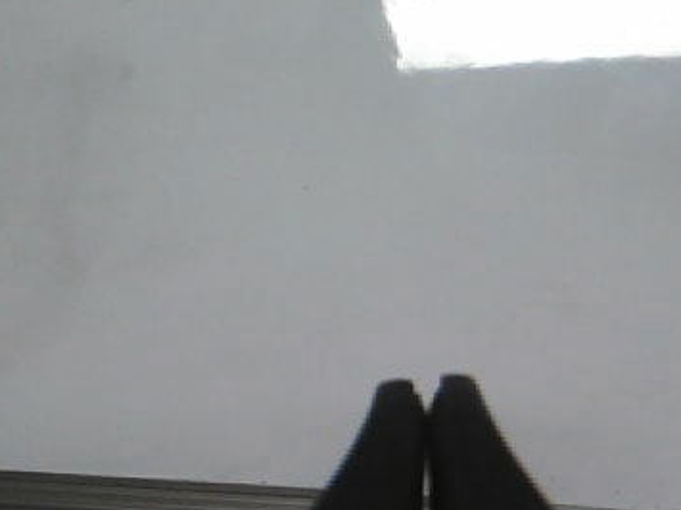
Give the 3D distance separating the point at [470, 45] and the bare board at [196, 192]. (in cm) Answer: 10.1 cm.
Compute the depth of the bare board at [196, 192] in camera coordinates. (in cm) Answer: 31.0 cm.
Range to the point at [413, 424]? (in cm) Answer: 10.0 cm.
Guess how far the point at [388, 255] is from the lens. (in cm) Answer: 28.7 cm.
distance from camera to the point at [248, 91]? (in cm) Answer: 31.4 cm.
